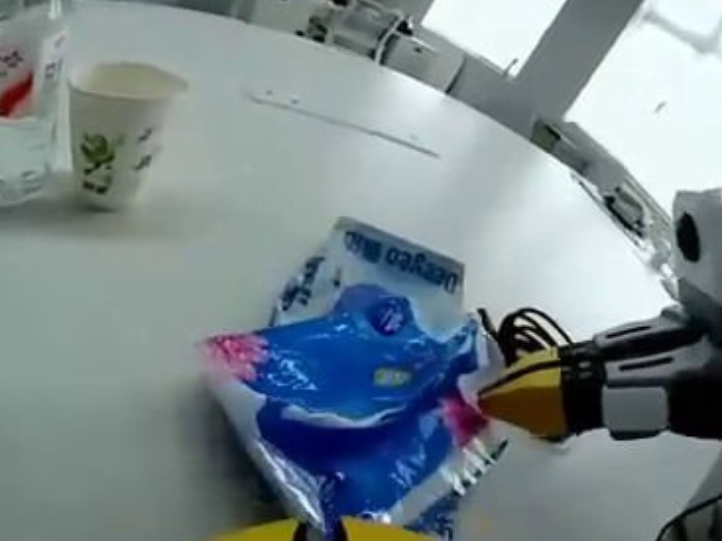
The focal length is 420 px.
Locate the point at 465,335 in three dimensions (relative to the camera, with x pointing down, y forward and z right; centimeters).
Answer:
(3.2, 20.9, 5.4)

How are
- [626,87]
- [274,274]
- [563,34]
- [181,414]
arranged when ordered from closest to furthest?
[181,414]
[274,274]
[626,87]
[563,34]

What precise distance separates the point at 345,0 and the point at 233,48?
2.90 metres

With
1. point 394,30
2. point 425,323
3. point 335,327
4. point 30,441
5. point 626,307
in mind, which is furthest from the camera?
point 394,30

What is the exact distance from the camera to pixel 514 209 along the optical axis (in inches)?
23.63

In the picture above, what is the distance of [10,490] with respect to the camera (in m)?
0.10

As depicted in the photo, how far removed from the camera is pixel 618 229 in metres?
1.18

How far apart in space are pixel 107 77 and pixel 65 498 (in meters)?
0.23

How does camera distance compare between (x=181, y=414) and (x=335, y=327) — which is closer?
(x=181, y=414)

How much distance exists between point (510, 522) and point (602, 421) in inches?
3.44

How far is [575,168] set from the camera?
2345 millimetres

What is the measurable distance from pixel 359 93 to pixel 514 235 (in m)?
0.37

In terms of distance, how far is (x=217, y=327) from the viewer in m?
0.20

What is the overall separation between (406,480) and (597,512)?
19.7 centimetres

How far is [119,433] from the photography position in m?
0.14

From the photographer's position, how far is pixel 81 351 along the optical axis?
15.3 cm

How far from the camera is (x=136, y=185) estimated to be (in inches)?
8.88

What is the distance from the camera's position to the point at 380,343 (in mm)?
197

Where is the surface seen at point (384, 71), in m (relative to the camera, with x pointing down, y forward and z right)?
(-0.520, 0.997, 0.070)

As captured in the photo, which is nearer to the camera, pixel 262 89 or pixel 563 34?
pixel 262 89

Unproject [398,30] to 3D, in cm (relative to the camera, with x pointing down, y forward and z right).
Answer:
(-199.6, 302.3, 34.5)

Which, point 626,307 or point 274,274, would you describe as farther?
point 626,307

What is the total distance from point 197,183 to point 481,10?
4095 mm
